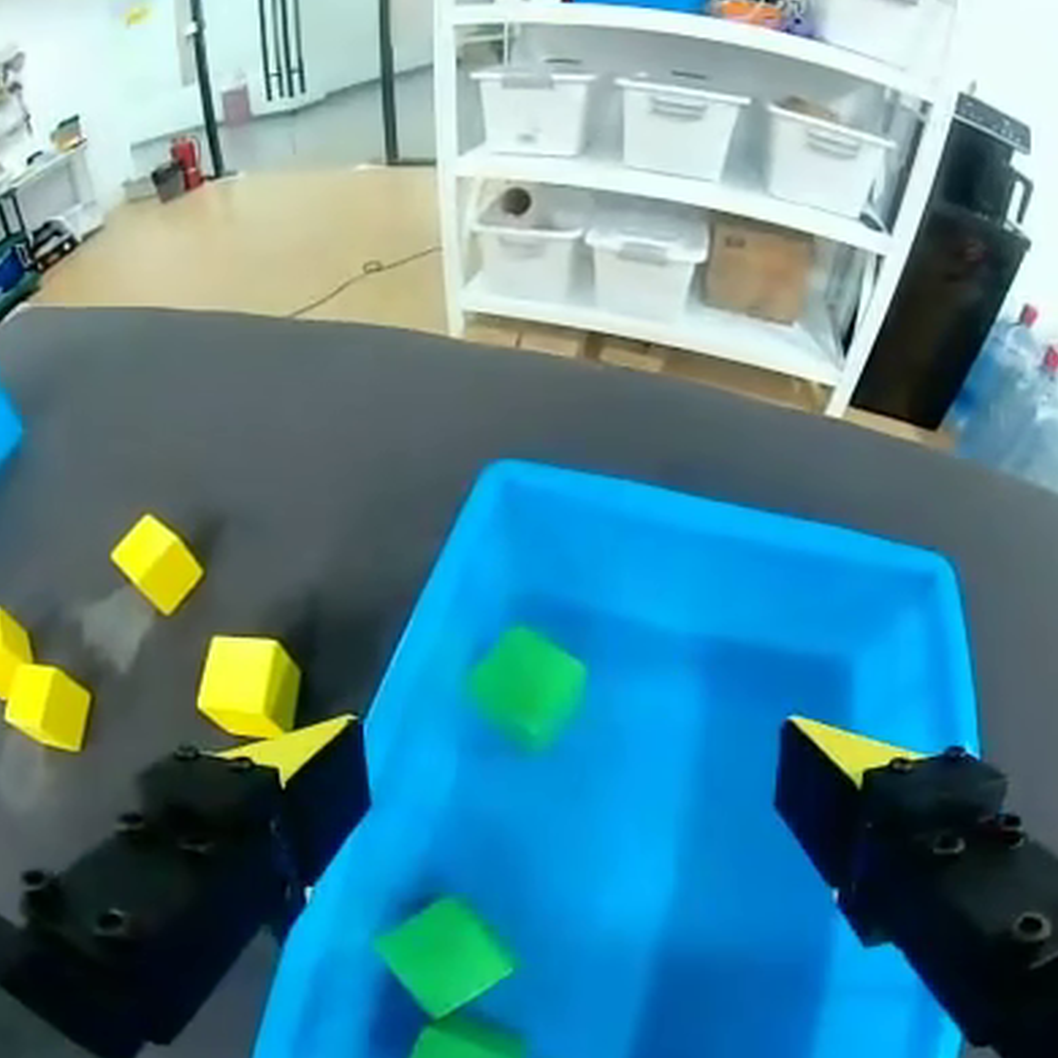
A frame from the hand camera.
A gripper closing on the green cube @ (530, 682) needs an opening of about 3.5 cm.
